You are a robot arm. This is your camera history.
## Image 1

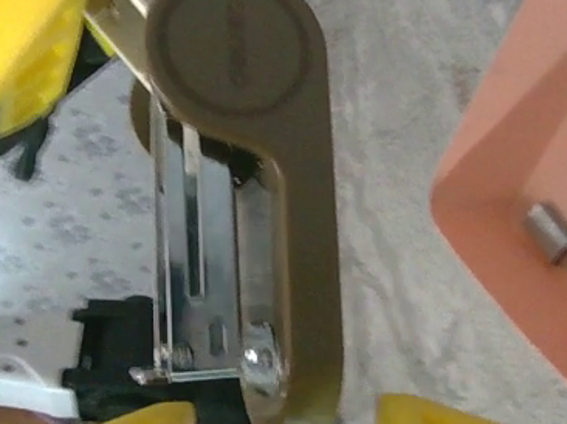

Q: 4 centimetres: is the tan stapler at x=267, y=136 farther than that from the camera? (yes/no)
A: yes
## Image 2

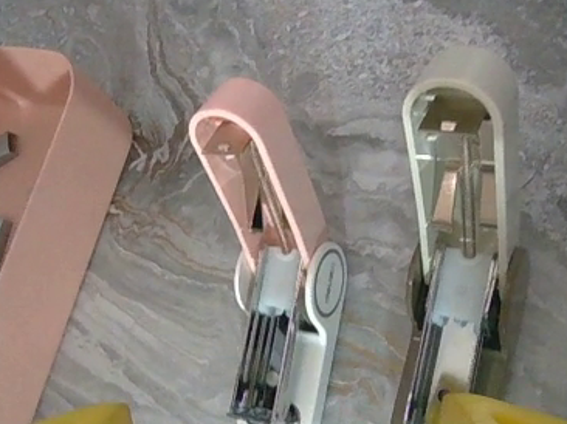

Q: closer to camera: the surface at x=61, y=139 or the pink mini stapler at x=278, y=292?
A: Of the surface at x=61, y=139 and the pink mini stapler at x=278, y=292, the one in front from the camera's view is the pink mini stapler at x=278, y=292.
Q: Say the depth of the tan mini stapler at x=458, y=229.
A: The tan mini stapler at x=458, y=229 is at a depth of 15.6 centimetres.
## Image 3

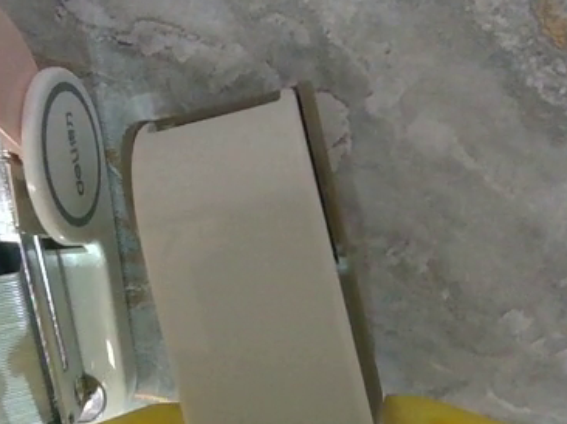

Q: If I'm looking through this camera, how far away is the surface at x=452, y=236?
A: The z-distance from the camera to the surface at x=452, y=236 is 10.4 centimetres.
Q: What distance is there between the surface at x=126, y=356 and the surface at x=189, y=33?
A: A straight line from the surface at x=126, y=356 to the surface at x=189, y=33 would be 5.6 centimetres long.
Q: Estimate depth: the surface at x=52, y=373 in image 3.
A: The camera sees the surface at x=52, y=373 in image 3 at a depth of 9.4 centimetres.
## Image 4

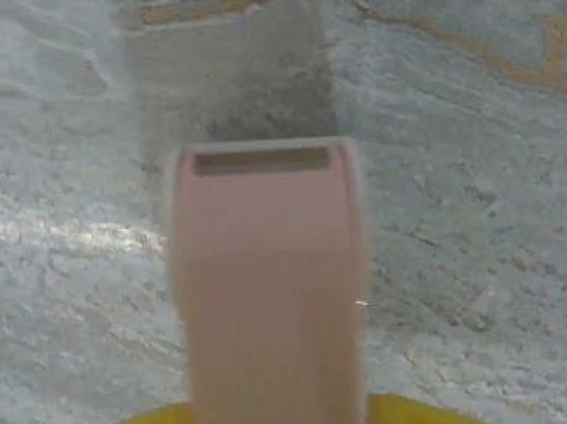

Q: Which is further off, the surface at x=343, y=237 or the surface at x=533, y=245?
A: Of the surface at x=343, y=237 and the surface at x=533, y=245, the more distant from the viewpoint is the surface at x=533, y=245.
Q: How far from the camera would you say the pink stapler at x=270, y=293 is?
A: Relative to the camera, the pink stapler at x=270, y=293 sits at a depth of 7.5 centimetres.
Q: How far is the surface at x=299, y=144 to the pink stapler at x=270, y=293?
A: A string stretched from the surface at x=299, y=144 to the pink stapler at x=270, y=293 would measure 2.9 centimetres.
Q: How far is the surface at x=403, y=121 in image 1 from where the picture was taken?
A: The surface at x=403, y=121 in image 1 appears at a camera distance of 39.0 centimetres.
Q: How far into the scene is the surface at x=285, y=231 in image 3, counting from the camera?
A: From where the picture was taken, the surface at x=285, y=231 in image 3 is about 7.1 centimetres away.
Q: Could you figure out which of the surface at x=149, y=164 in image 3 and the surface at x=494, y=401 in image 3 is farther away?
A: Checking the surface at x=149, y=164 in image 3 against the surface at x=494, y=401 in image 3, the farther from the camera turns out to be the surface at x=494, y=401 in image 3.
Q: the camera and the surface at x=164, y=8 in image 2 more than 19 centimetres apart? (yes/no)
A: yes
